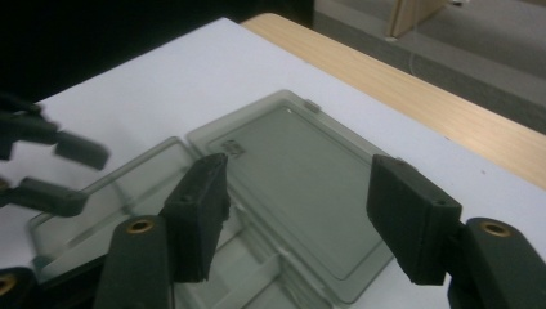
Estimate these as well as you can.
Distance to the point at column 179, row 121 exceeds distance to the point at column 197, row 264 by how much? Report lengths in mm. ~257mm
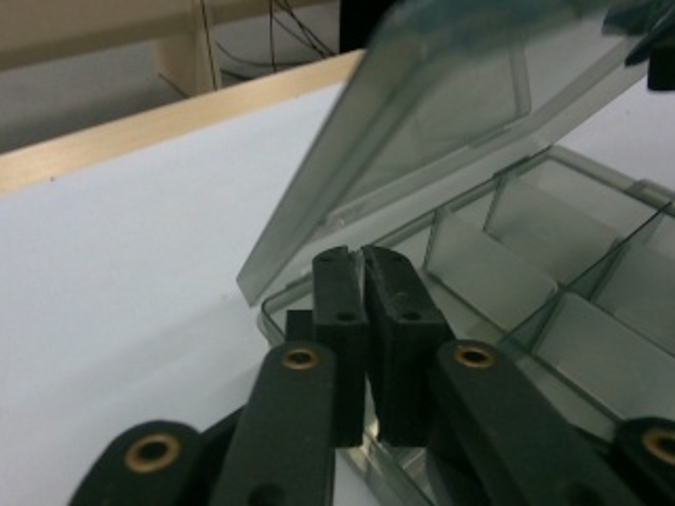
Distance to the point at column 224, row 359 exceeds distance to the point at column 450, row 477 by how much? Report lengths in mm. ~166mm
